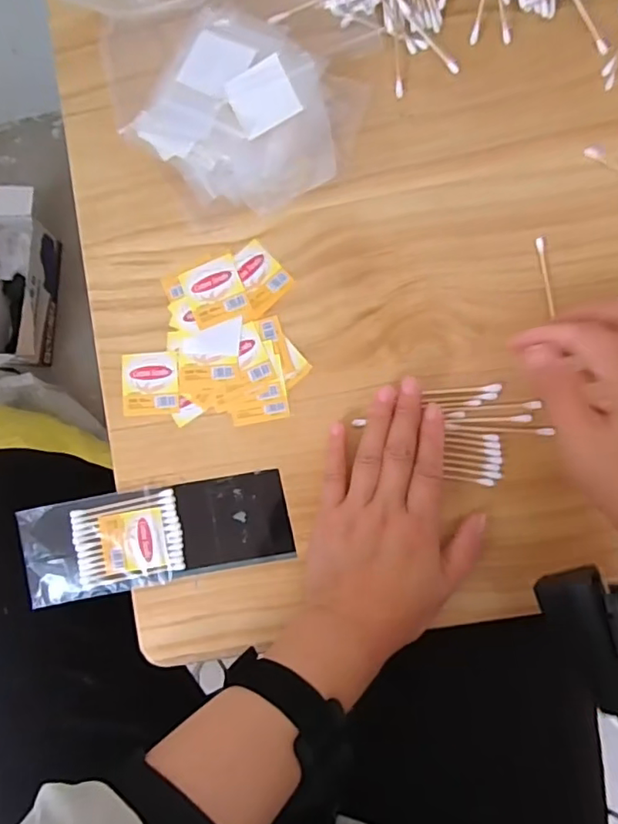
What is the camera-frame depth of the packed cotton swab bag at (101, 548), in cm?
38.7
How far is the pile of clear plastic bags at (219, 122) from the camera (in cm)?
37.9
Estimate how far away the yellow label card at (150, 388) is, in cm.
39.3
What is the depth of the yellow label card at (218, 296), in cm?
39.0
